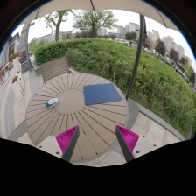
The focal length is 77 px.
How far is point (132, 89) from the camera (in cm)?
150.6
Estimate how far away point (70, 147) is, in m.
0.09
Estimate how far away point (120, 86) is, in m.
1.73
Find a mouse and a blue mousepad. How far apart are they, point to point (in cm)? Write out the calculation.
Mouse: at (52, 101), depth ≈ 44.4 cm
Blue mousepad: at (102, 93), depth ≈ 55.9 cm
Gap across the image ≈ 33.9 cm
Depth gap = 55.9 - 44.4 = 11.5 cm
Total distance = √(gap across the image² + depth gap²) = √(33.9² + 11.5²) = 35.8 cm
